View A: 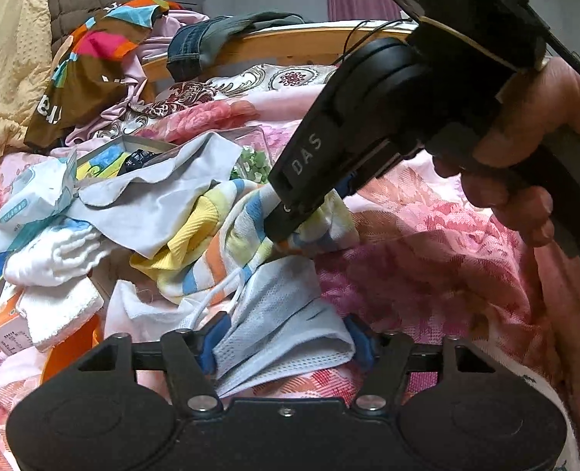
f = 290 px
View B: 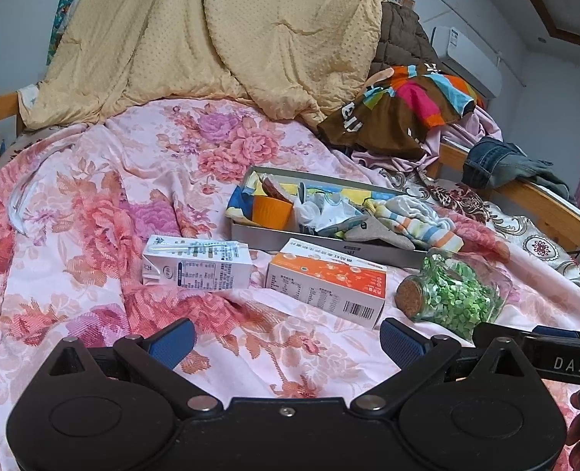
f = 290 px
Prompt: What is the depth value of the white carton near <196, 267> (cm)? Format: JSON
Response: {"answer_cm": 27.0}

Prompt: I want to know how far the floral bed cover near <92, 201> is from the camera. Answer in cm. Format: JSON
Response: {"answer_cm": 28.3}

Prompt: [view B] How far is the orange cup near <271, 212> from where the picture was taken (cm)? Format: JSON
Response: {"answer_cm": 38.0}

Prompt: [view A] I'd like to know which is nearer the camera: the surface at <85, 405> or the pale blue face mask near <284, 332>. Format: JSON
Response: {"answer": "surface at <85, 405>"}

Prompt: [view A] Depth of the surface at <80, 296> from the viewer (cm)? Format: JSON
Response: {"answer_cm": 12.8}

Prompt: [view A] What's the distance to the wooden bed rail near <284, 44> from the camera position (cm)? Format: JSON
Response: {"answer_cm": 47.6}

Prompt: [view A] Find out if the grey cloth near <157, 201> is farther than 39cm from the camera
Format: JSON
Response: {"answer": false}

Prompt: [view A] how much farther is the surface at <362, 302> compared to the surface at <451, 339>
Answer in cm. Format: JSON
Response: {"answer_cm": 8.8}

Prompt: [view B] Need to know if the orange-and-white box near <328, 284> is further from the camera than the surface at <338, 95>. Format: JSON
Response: {"answer": false}

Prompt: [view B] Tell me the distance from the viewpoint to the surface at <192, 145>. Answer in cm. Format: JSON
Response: {"answer_cm": 65.0}

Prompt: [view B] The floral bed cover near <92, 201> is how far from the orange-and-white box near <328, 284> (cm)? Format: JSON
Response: {"answer_cm": 29.0}

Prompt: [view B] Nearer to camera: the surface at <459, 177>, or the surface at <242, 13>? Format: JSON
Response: {"answer": "surface at <459, 177>"}

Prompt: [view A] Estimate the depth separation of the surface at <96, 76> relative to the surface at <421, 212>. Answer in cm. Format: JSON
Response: {"answer_cm": 24.6}

